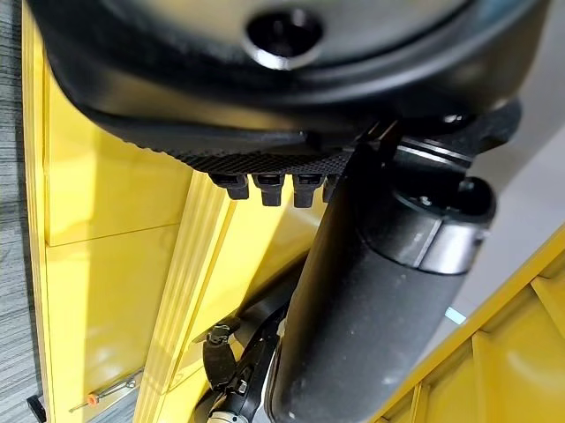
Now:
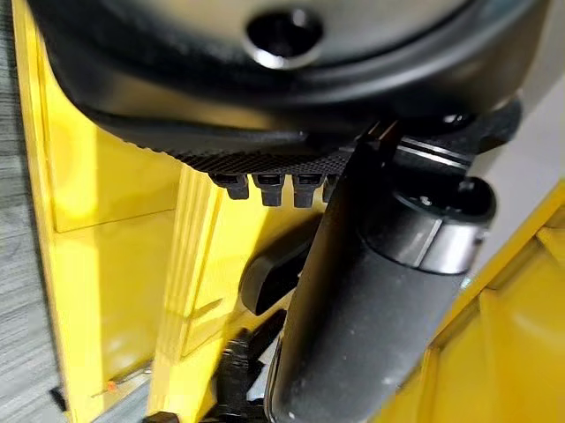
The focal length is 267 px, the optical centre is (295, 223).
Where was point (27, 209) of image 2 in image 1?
[19, 217]
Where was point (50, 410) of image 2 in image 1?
[28, 419]
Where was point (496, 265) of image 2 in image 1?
[492, 308]
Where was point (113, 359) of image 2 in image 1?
[96, 371]
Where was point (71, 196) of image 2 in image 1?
[67, 211]
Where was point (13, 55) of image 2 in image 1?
[19, 65]
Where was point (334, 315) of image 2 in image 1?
on the gripper
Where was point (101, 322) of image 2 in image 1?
[87, 336]
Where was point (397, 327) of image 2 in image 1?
on the gripper
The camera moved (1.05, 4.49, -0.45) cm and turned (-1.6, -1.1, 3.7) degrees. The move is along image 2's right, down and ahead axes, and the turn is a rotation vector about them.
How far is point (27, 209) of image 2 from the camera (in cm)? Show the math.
In image 1: (19, 217)
Lens distortion: small
Without the rotation = (19, 217) rotated by (1.6, 1.1, -3.7) degrees = (29, 227)
Shift in y = 227 - 209 = 18 px
Pixels from centre = 227 - 223 = 4 px
Depth = (focal length * move down - pixels from centre * move ahead) / shift = (267 * 4.49 - 4 * (-0.45)) / 18 = (1198.83 - (-1.8)) / 18 = 1200.63 / 18 = 66.7 cm
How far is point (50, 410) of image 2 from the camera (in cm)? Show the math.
In image 1: (28, 419)
Lens distortion: too large to triangulate
Estimated depth ≈ 107.8 cm
